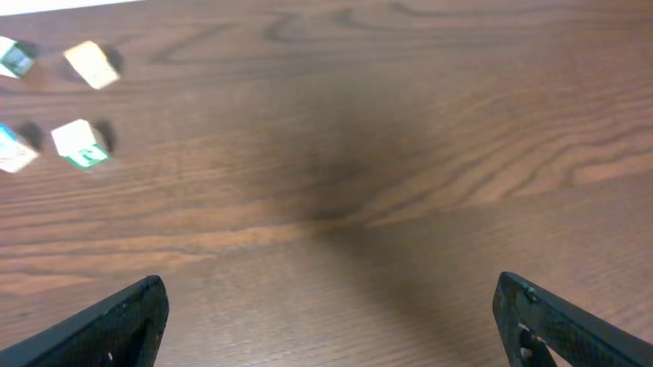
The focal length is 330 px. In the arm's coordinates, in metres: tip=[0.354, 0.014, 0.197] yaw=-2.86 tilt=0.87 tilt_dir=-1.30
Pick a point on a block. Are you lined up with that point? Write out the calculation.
Block: at (87, 57)
Where the gripper would land if it went straight down: (320, 326)
Offset right in the image ≈ -0.248 m
Offset up in the image ≈ 0.254 m
Image right, in the arm's axes = (cos(yaw), sin(yaw)) = (cos(-2.86), sin(-2.86)) = (-0.961, -0.278)
Image up, in the arm's axes = (-sin(yaw), cos(yaw)) = (0.278, -0.961)
Move = offset right · image right + offset up · image up = -0.248 · (-0.961, -0.278) + 0.254 · (0.278, -0.961) = (0.309, -0.175) m
New position = tip + move = (0.354, 0.014) + (0.309, -0.175) = (0.663, -0.161) m
Distance to move = √(0.309² + (-0.175)²) = 0.355 m
Lined up (within 0.02 m)? 0.355 ≥ 0.02, so no
